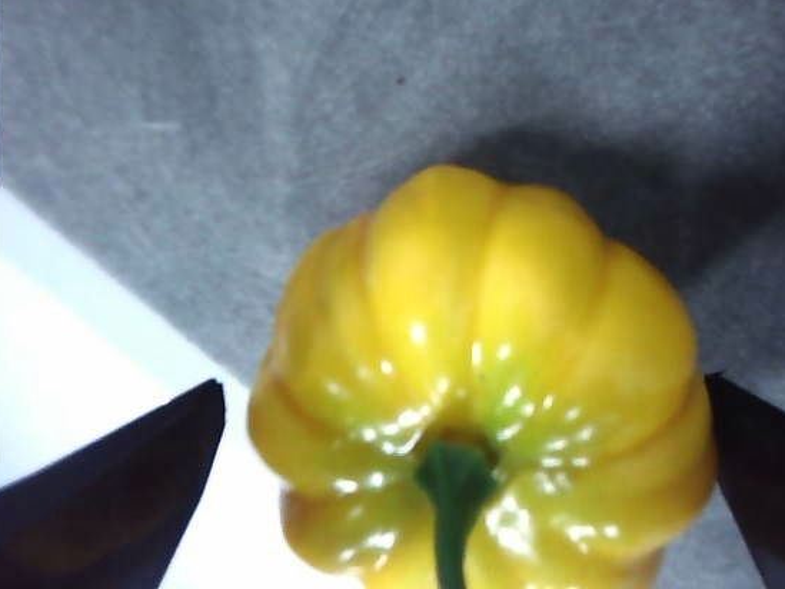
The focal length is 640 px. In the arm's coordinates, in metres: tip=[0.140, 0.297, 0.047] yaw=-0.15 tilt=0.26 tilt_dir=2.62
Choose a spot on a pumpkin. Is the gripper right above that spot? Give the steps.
Pumpkin: pixel (486, 376)
Spot straight below the gripper: (467, 398)
Offset right in the image ≈ 0.009 m
Offset up in the image ≈ 0.020 m
Image right, in the arm's axes = (cos(yaw), sin(yaw)) = (cos(-0.15), sin(-0.15)) = (0.989, -0.149)
Image up, in the arm's axes = (-sin(yaw), cos(yaw)) = (0.149, 0.989)
Move = offset right × image right + offset up × image up = 0.009 × (0.989, -0.149) + 0.020 × (0.149, 0.989) = (0.012, 0.018) m
New position = tip + move = (0.140, 0.297) + (0.012, 0.018) = (0.152, 0.315) m
Distance to move = √(0.012² + 0.018²) = 0.022 m
Lined up (within 0.02 m)? 0.022 ≥ 0.02, so no
